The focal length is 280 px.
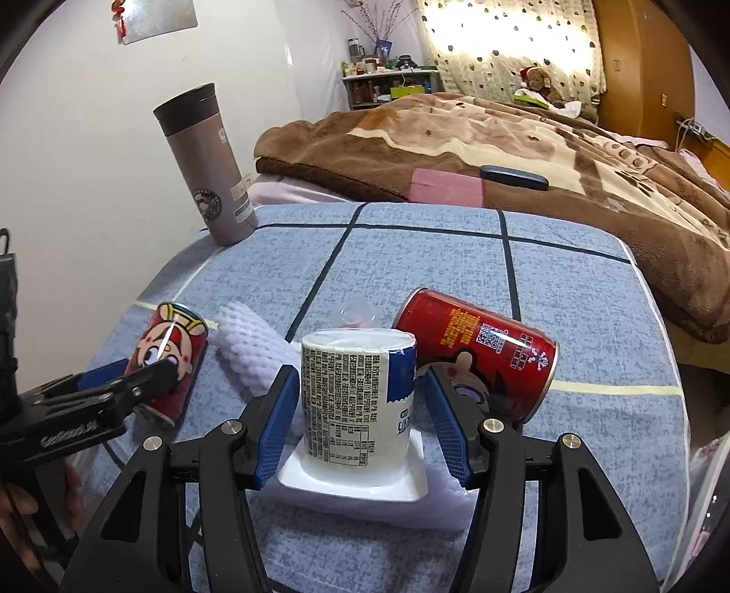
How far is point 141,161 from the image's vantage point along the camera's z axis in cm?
68.7

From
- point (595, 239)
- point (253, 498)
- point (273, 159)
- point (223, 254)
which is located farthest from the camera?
point (273, 159)

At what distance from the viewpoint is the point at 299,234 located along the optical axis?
297mm

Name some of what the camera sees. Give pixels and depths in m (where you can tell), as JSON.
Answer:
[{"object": "upturned yogurt cup", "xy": [358, 402], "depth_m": 0.091}, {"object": "foam net sleeve", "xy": [251, 356]}, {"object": "red can", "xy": [483, 351], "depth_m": 0.117}, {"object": "blue checked tablecloth", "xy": [570, 283], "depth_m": 0.188}, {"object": "grey flask", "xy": [205, 164], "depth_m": 0.242}]

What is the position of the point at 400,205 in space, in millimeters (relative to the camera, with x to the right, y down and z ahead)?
(48, -110, 305)

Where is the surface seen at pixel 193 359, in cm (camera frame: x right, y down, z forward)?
(-11.6, 4.0, 17.1)

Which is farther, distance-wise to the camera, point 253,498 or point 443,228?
point 443,228

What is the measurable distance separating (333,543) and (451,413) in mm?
96

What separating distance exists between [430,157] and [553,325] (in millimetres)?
499

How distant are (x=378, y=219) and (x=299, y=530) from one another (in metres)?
0.28

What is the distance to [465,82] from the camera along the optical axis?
1.61 meters

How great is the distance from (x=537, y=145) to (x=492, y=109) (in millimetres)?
592

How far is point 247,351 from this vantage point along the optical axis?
164 millimetres

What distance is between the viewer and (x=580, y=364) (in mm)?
141

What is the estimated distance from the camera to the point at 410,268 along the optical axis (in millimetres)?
230

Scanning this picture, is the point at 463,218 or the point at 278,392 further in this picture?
the point at 463,218

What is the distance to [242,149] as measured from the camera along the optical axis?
1.12 meters

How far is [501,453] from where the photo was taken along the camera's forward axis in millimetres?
62
